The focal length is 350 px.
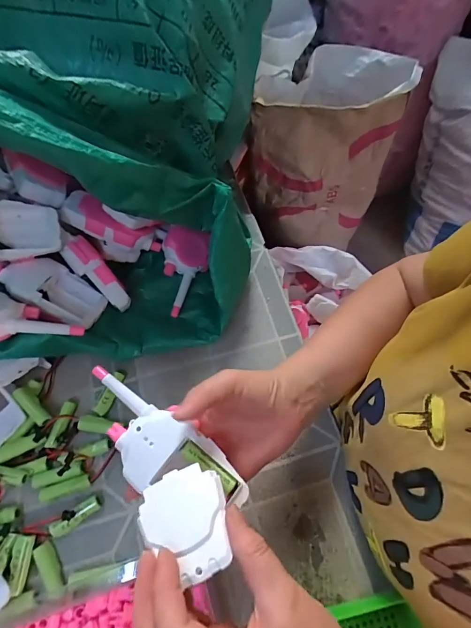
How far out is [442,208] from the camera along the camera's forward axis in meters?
1.11

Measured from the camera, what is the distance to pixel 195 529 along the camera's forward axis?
0.762 feet

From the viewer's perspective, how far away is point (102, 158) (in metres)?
0.29

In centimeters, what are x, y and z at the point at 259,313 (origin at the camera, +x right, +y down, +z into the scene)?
(3.2, 0.0, 46.3)

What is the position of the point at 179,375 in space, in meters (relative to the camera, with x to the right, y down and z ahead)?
(-0.069, 0.075, 0.426)

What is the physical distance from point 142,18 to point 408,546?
48.5 cm

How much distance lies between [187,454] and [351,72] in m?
1.00

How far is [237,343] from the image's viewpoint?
44.5 cm

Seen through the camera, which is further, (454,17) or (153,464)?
(454,17)

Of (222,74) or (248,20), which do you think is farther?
(248,20)

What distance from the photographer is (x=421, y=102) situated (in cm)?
101.8

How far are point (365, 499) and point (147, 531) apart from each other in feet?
0.67

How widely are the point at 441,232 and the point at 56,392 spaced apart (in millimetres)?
1232

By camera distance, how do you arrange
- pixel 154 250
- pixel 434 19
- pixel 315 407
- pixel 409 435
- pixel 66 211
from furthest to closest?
pixel 434 19 → pixel 154 250 → pixel 66 211 → pixel 315 407 → pixel 409 435

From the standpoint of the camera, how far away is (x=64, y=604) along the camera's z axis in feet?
1.02

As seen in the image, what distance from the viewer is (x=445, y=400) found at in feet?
0.78

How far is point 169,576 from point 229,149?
1.734ft

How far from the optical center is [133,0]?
306mm

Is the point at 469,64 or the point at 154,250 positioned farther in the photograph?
the point at 469,64

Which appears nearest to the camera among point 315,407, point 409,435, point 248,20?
point 409,435

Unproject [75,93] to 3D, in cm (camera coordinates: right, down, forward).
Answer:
(-13.8, -19.0, 30.0)

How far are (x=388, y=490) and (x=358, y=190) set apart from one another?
93.4 cm

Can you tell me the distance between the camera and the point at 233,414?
0.30m
